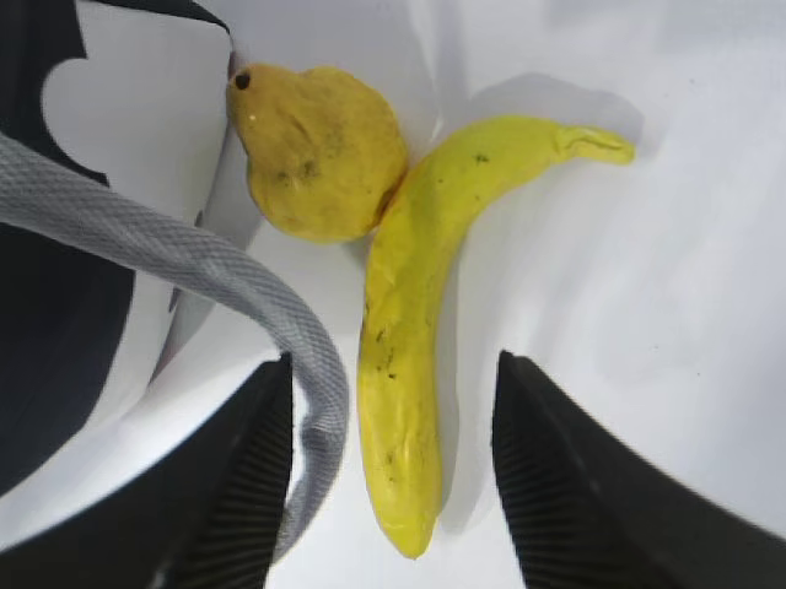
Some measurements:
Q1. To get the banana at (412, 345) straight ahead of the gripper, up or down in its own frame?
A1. down

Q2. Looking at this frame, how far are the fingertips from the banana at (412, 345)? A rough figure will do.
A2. 12cm

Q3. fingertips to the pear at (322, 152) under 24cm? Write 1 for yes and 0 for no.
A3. 1

